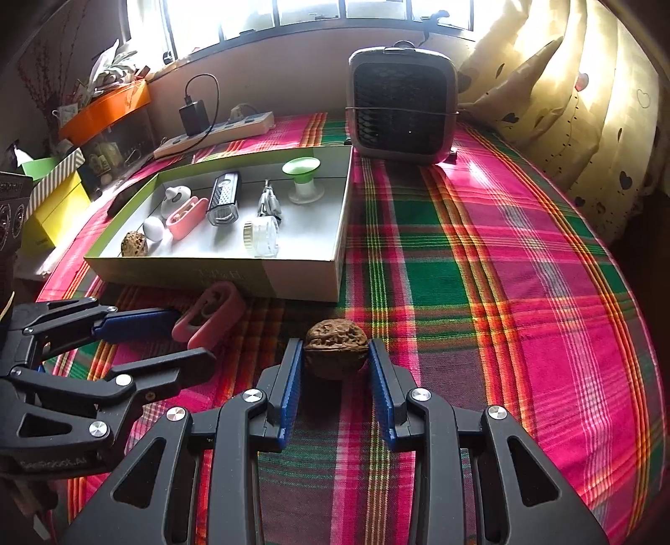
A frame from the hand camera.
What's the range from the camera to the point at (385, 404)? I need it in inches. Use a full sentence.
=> The distance between the camera and the point at (385, 404) comes out to 3.0 inches.
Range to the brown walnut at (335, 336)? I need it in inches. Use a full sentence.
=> The camera sees the brown walnut at (335, 336) at a depth of 4.3 inches.
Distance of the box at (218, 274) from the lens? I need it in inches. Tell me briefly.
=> The box at (218, 274) sits 5.5 inches from the camera.
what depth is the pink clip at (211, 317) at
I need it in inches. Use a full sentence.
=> The z-distance from the camera to the pink clip at (211, 317) is 5.1 inches.
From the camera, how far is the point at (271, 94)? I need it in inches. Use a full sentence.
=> The distance between the lens and the point at (271, 94) is 17.6 inches.
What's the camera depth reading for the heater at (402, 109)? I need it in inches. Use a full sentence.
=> The heater at (402, 109) has a depth from the camera of 8.0 inches.
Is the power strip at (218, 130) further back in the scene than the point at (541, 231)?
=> Yes
